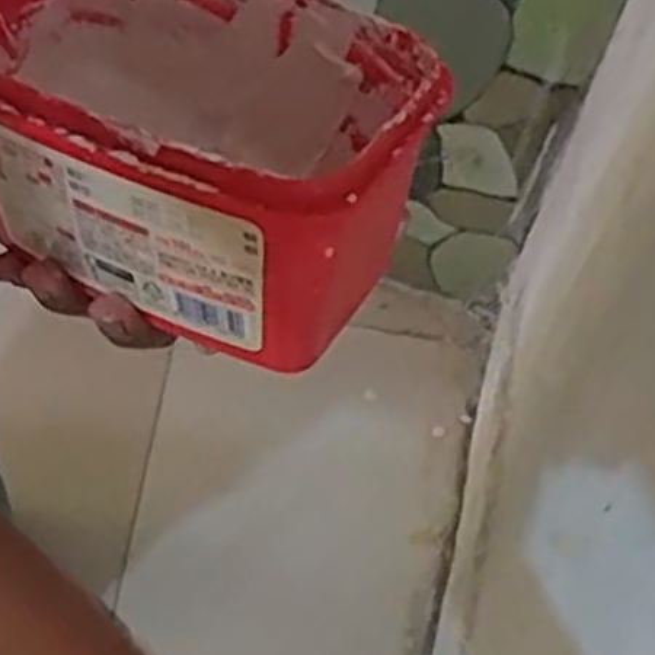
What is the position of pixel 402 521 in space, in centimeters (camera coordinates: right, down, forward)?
(9.7, 25.2, 135.7)

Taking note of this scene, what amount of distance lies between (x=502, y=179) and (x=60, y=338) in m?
0.62

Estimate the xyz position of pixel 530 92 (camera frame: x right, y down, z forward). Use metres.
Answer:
(0.232, -0.268, 1.181)

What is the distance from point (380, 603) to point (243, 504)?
0.24m

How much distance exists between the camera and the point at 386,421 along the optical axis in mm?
1415

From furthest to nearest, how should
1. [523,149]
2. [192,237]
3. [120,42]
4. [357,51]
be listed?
[523,149] > [120,42] > [357,51] > [192,237]

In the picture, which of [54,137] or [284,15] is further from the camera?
[284,15]

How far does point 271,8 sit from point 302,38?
15mm

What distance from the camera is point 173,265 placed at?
0.32 meters

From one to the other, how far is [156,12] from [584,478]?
0.47 metres

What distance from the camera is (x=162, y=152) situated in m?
0.29

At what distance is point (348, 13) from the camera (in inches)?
13.40

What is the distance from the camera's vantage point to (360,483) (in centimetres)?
140.0

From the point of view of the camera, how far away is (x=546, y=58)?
3.731ft

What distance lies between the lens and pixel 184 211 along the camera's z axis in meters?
0.30

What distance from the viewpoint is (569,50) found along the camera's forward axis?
112.1cm

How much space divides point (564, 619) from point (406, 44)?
1.418 feet

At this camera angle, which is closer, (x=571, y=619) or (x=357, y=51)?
(x=357, y=51)

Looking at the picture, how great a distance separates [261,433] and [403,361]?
0.23 meters

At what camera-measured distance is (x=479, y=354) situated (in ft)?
4.84

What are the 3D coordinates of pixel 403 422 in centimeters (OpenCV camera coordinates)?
(10.3, 12.9, 141.2)

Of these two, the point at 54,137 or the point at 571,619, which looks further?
the point at 571,619

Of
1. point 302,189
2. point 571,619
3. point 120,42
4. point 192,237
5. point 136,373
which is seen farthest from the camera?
point 136,373
